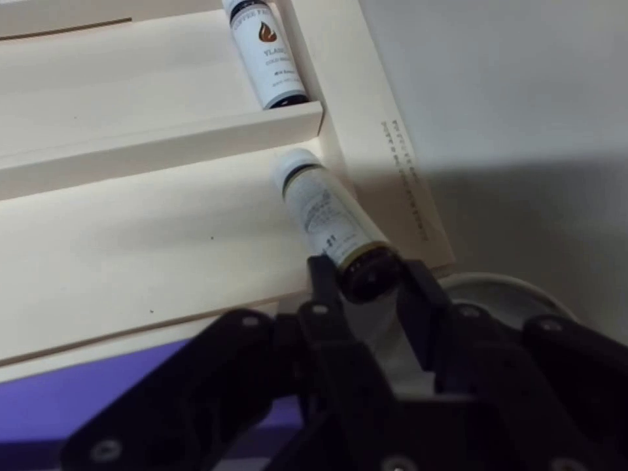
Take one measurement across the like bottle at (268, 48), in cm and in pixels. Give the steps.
True size ≈ 2.5 cm
Endpoints: (241, 60), (286, 42)
Size in the image = √((286 - 241)² + (60 - 42)²) = 48 px
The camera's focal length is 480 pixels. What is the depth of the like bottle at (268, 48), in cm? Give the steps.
Distance = focal length × true size / size in the image = 480 × 2.5 / 48 = 25.0 cm
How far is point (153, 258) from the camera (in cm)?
22.9
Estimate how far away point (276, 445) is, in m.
0.213
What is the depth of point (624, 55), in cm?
29.9
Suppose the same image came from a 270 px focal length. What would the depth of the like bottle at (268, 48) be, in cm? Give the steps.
Distance = focal length × true size / size in the image = 270 × 2.5 / 48 = 14.1 cm
